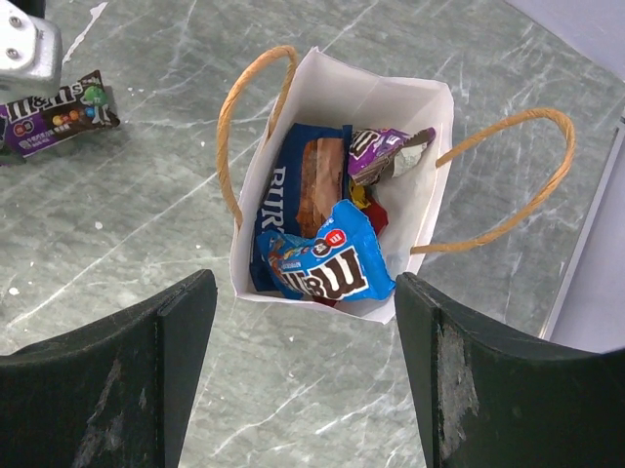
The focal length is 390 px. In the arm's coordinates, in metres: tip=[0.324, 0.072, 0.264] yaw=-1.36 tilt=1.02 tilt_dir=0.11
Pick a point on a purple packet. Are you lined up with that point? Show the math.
Purple packet: pixel (37, 122)
Spot straight below the gripper: (288, 276)
Offset right in the picture ≈ -0.227 m
Offset up in the picture ≈ 0.143 m
Picture right, in the arm's axes = (cos(yaw), sin(yaw)) = (cos(-1.36), sin(-1.36)) = (0.209, -0.978)
Picture up, in the arm's axes = (-sin(yaw), cos(yaw)) = (0.978, 0.209)
Move = offset right × picture right + offset up × picture up = -0.227 × (0.209, -0.978) + 0.143 × (0.978, 0.209) = (0.092, 0.252) m
Goal = tip + move = (0.324, 0.072) + (0.092, 0.252) = (0.416, 0.324) m
Length of the move = √(0.092² + 0.252²) = 0.268 m
Lined up (within 0.02 m)? 0.268 ≥ 0.02, so no
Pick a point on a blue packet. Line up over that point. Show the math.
Blue packet: pixel (337, 265)
Spot straight below the gripper: (288, 276)
Offset right in the picture ≈ 0.027 m
Offset up in the picture ≈ 0.007 m
Picture right, in the arm's axes = (cos(yaw), sin(yaw)) = (cos(-1.36), sin(-1.36)) = (0.209, -0.978)
Picture up, in the arm's axes = (-sin(yaw), cos(yaw)) = (0.978, 0.209)
Move = offset right × picture right + offset up × picture up = 0.027 × (0.209, -0.978) + 0.007 × (0.978, 0.209) = (0.012, -0.025) m
Goal = tip + move = (0.324, 0.072) + (0.012, -0.025) = (0.336, 0.047) m
Length of the move = √(0.012² + (-0.025)²) = 0.028 m
Lined up to begin with (within 0.02 m)? 0.028 ≥ 0.02, so no
